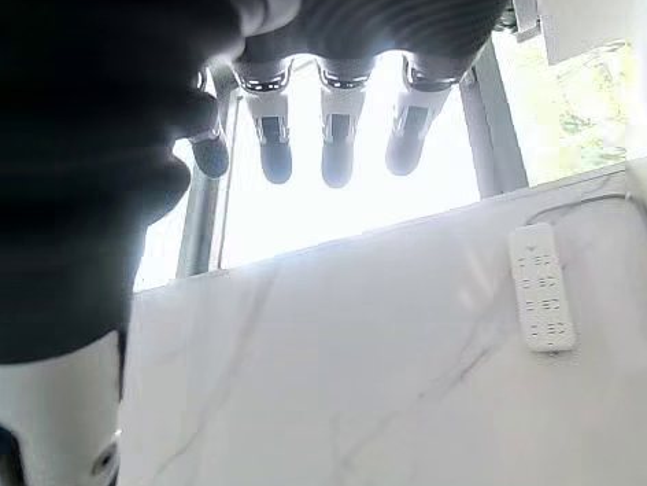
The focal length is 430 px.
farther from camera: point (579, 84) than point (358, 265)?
yes
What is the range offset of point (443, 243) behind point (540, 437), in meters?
0.163 m
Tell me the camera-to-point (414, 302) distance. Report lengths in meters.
0.857 m
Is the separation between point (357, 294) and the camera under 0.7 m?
no
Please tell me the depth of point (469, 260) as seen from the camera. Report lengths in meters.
0.832 m
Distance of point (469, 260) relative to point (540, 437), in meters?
0.305 m
